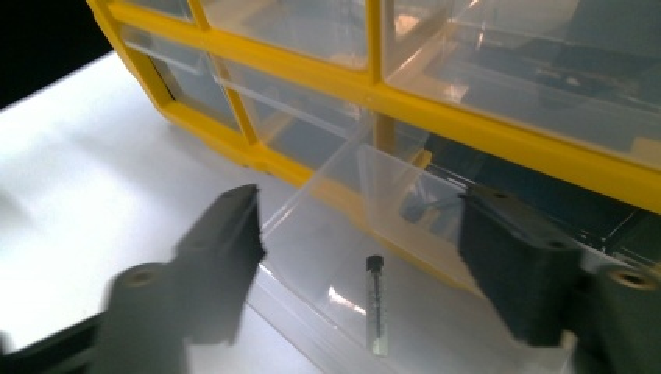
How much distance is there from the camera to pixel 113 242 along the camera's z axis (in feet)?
0.859

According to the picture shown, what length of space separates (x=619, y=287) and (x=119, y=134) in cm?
40.2

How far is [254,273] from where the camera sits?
10.1cm

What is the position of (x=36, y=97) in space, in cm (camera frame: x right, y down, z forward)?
(-36.7, -11.2, 42.1)

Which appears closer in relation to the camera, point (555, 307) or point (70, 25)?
point (555, 307)

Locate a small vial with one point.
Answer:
[376, 304]

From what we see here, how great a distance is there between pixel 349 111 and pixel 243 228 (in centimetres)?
9.8

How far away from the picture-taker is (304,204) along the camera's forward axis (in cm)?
13.7

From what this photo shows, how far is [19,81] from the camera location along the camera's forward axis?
19.98 inches

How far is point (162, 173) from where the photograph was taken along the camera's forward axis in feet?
0.995

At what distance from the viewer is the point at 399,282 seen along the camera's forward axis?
211 millimetres

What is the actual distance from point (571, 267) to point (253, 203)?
0.239ft

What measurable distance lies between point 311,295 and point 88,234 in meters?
0.193

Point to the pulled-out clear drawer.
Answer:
(349, 234)

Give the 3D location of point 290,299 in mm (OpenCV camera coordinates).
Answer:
(-12, 36, 106)

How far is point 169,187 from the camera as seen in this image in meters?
0.291

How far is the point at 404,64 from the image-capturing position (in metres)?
0.134

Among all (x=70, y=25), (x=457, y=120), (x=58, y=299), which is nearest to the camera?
(x=457, y=120)

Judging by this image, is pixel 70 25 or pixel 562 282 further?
pixel 70 25
